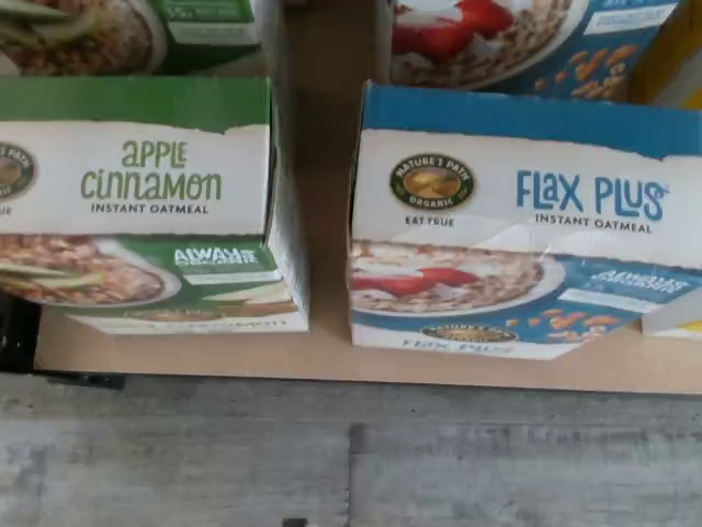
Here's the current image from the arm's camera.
Operator: Can you measure the surface at <502, 99> to the surface at <444, 414>, in millimeters? Roughly is fine.
Robot: 301 mm.
Operator: At what distance from the camera does the surface at <432, 37> appear, in millimeters? Roughly is fine.
Robot: 297 mm.
Operator: Which is further into the scene, the surface at <682, 339> or the surface at <681, 188>?
Robot: The surface at <682, 339>.
Operator: What's the camera depth reading for the surface at <613, 366>, in millimeters? Roughly is fine.
Robot: 423 mm.
Operator: Need to know the nearer one: the surface at <502, 99> or the surface at <444, 414>.
Robot: The surface at <502, 99>.
